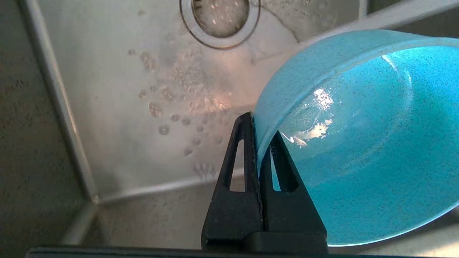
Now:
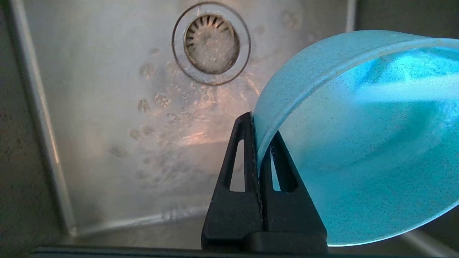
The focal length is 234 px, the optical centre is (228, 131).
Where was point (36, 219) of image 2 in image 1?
[61, 184]
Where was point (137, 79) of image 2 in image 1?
[147, 45]
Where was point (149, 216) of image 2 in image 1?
[166, 184]
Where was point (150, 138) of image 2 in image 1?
[163, 106]
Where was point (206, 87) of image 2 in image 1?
[216, 51]
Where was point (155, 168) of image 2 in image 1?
[169, 136]
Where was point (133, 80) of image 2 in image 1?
[143, 46]
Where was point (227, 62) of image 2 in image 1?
[237, 24]
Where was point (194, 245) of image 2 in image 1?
hidden
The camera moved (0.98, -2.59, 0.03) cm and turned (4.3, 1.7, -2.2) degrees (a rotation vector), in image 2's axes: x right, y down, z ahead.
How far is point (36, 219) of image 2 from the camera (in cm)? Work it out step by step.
Same point in image 1: (61, 184)
Lens distortion: small
Corrected for the turn = (61, 184) rotated by (-4.3, -1.7, 2.2) degrees = (45, 197)
Shift in y = 197 − 219 = -22 px
Pixels from centre = 197 − 131 = 66 px
Depth = (focal length × move down − pixels from centre × move ahead) ÷ shift = (234 × (-2.59) − 66 × 0.03) ÷ (-22) = (-606.06 − 1.98) ÷ (-22) = -608.04 ÷ (-22) = 27.6 cm
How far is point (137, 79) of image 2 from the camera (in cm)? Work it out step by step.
Same point in image 1: (147, 45)
Lens distortion: small
Corrected for the turn = (147, 45) rotated by (-4.3, -1.7, 2.2) degrees = (144, 61)
Shift in y = 61 − 79 = -18 px
Pixels from centre = 61 − 131 = -70 px
Depth = (focal length × move down − pixels from centre × move ahead) ÷ shift = (234 × (-2.59) − (-70) × 0.03) ÷ (-18) = (-606.06 − (-2.1)) ÷ (-18) = -603.96 ÷ (-18) = 33.6 cm
